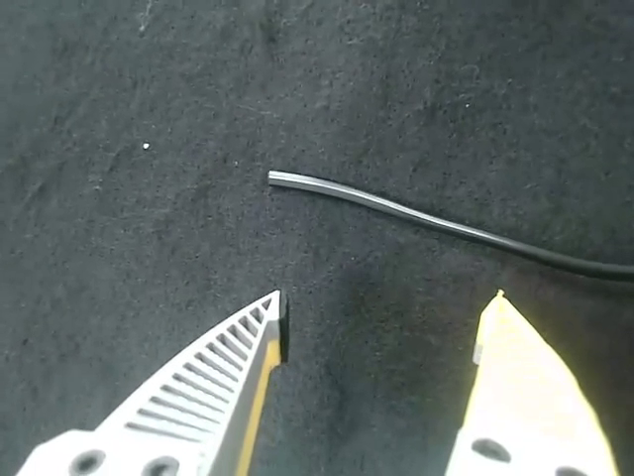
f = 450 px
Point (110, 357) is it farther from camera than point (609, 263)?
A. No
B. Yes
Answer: B
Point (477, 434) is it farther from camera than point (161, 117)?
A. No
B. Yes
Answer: A
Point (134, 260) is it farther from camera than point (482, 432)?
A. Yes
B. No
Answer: A
